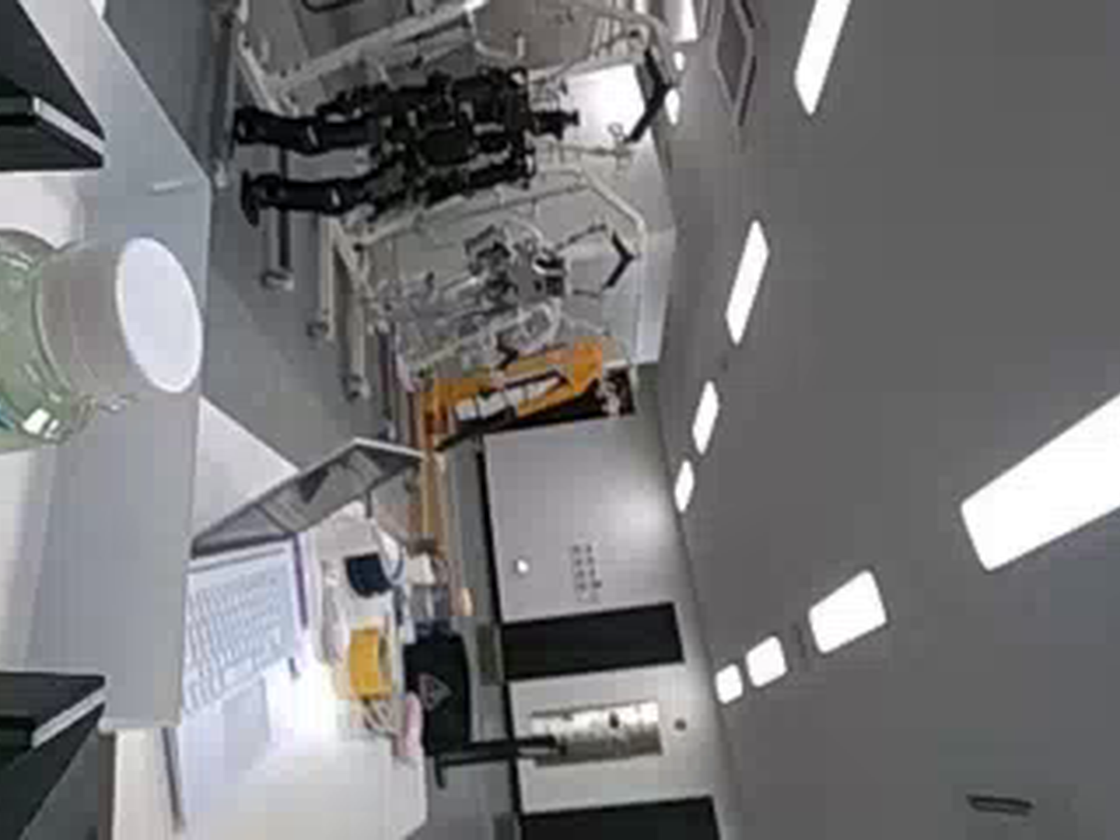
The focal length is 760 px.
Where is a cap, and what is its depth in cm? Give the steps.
Pixel: (120, 313)
Opposite edges: (115, 244), (125, 398)
Apparent span = sqrt((125 - 115)^2 + (398 - 244)^2) = 154 px
Real span: about 3.6 cm
Depth = focal length * real span / apparent span = 760 * 3.6 / 154 = 17.8 cm
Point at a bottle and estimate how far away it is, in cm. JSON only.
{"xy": [1, 337], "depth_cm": 17.0}
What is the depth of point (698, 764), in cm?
823.5
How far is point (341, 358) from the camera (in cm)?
432.4
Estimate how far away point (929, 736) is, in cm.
366.6
